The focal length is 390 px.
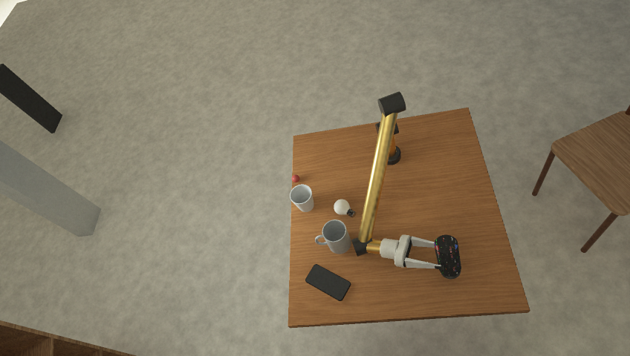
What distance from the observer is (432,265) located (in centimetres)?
119.1

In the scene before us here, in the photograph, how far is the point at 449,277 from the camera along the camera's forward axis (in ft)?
4.018

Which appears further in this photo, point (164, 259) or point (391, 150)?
point (164, 259)

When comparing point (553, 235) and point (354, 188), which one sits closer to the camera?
point (354, 188)

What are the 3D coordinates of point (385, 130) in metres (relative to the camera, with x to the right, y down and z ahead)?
(0.214, -0.146, 1.192)

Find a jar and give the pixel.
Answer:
(448,256)

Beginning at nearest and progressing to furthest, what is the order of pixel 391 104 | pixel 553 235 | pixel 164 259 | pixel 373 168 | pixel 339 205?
pixel 391 104 → pixel 373 168 → pixel 339 205 → pixel 553 235 → pixel 164 259

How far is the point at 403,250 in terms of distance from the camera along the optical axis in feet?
4.072

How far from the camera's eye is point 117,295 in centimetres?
252.3

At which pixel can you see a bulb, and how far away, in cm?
(343,208), 143.1 cm

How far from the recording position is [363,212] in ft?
4.249

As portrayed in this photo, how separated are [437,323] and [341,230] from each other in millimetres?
958

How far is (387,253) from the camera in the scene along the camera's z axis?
49.91 inches

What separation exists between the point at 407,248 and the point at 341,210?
0.285m

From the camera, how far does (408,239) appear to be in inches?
49.92

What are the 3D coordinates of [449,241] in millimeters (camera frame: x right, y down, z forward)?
(399, 188, 1153)

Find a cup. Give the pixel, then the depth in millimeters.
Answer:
(301, 196), 1532 millimeters

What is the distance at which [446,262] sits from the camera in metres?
1.168

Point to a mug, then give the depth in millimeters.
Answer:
(335, 233), 1435 millimeters

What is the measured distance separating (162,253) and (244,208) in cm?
62.5

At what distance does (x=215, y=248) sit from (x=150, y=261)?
1.537 feet
